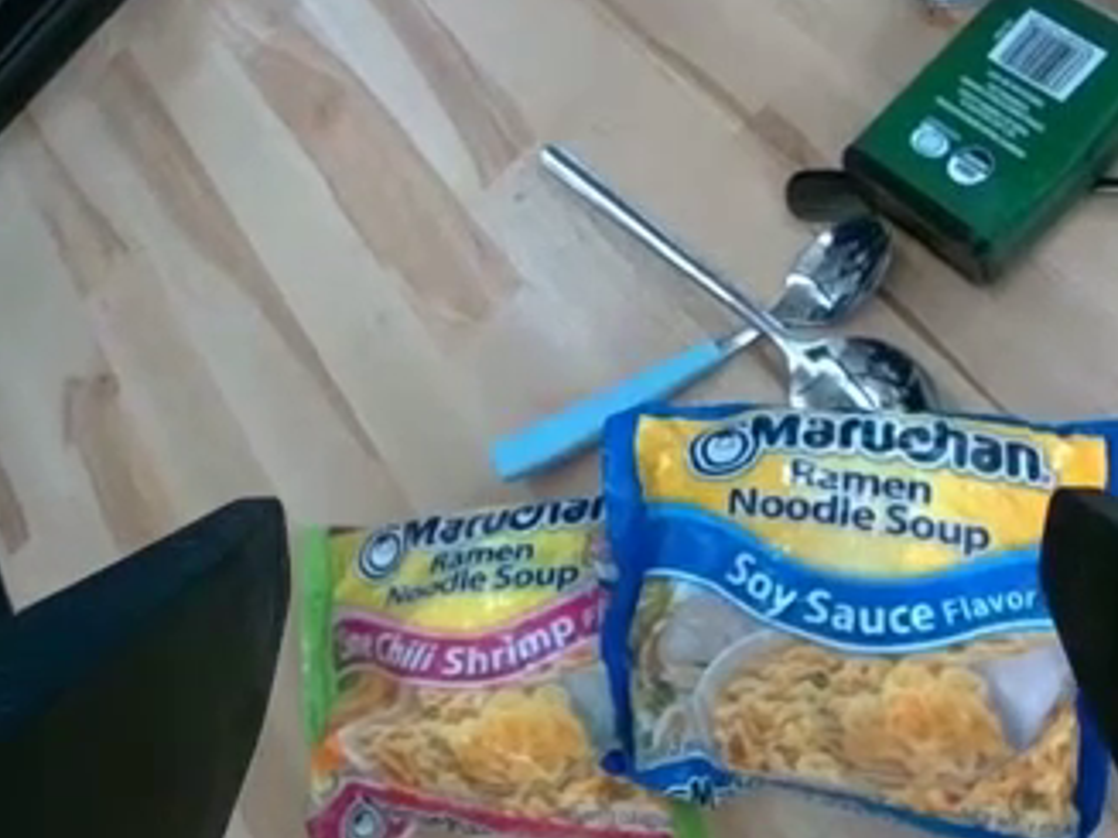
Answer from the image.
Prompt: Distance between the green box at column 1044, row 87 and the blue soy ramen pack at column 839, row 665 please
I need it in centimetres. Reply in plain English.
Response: Straight line: 17.9 cm.

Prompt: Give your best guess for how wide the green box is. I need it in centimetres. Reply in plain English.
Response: Approximately 8.4 cm.

